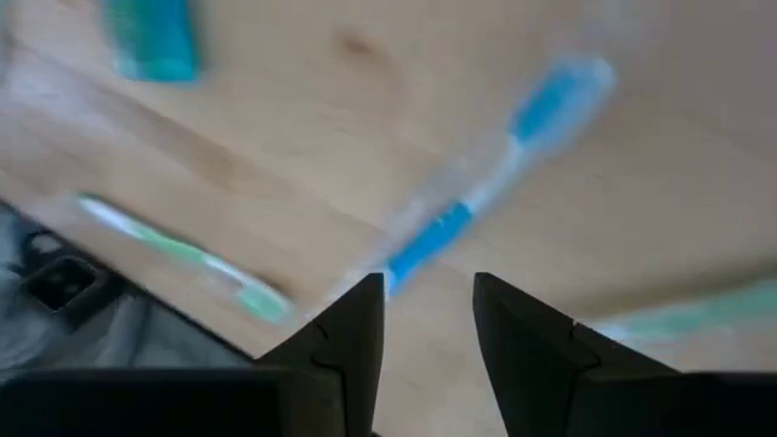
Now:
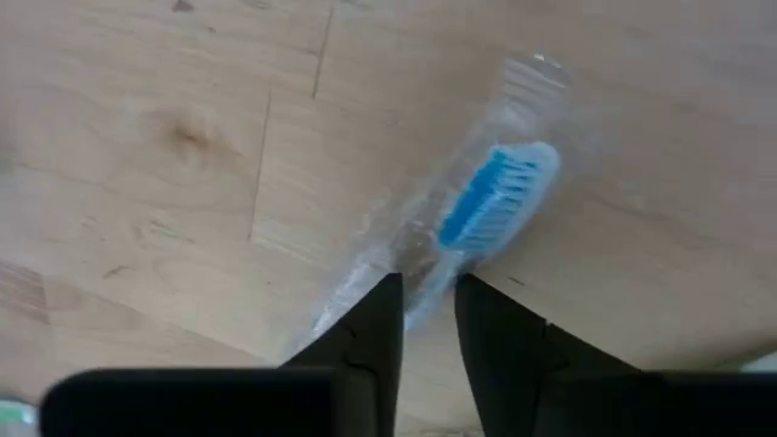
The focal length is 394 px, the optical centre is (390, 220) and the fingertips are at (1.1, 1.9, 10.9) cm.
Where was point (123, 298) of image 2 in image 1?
[287, 174]
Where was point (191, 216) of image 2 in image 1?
[353, 113]
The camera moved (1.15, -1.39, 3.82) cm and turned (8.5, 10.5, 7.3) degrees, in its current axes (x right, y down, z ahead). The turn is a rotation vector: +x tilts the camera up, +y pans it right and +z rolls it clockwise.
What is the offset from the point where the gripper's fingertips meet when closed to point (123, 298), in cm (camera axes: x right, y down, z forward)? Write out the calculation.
Same point in image 1: (287, 174)
Lens distortion: small
Without the rotation = (287, 174) rotated by (-8.5, -10.5, -7.3) degrees = (204, 251)
Disparity in x = 204 - 123 = 81 px
Pixels from centre = 204 - 390 = -186 px
Depth = (focal length · move right - pixels from centre · move ahead) / disparity = (394 · 1.15 - (-186) · 3.82) / 81 = (453.1 - (-710.52)) / 81 = 1163.62 / 81 = 14.4 cm
Right of the camera = (x - centre x) · depth / focal length = (123 - 390) · 14.4 / 394 = -9.8 cm
Down from the camera = (y - centre y) · depth / focal length = (298 - 220) · 14.4 / 394 = 2.9 cm
From the fingertips = (right, down, depth) - fingertips = (-9.8, 2.9, 14.4) - (1.1, 1.9, 10.9) = (-10.9, 1.0, 3.5) cm
Would closing now pinch that exact spot? no
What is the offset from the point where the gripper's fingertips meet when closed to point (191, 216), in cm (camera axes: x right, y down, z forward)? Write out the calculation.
Same point in image 1: (353, 113)
Lens distortion: small
Without the rotation = (353, 113) rotated by (-8.5, -10.5, -7.3) degrees = (270, 181)
Disparity in x = 270 - 191 = 79 px
Pixels from centre = 270 - 390 = -120 px
Depth = (focal length · move right - pixels from centre · move ahead) / disparity = (394 · 1.15 - (-120) · 3.82) / 79 = (453.1 - (-458.4)) / 79 = 911.5 / 79 = 11.5 cm
Right of the camera = (x - centre x) · depth / focal length = (191 - 390) · 11.5 / 394 = -5.8 cm
Down from the camera = (y - centre y) · depth / focal length = (216 - 220) · 11.5 / 394 = -0.1 cm
From the fingertips = (right, down, depth) - fingertips = (-5.8, -0.1, 11.5) - (1.1, 1.9, 10.9) = (-6.9, -2.0, 0.6) cm
Would closing now pinch that exact spot? no
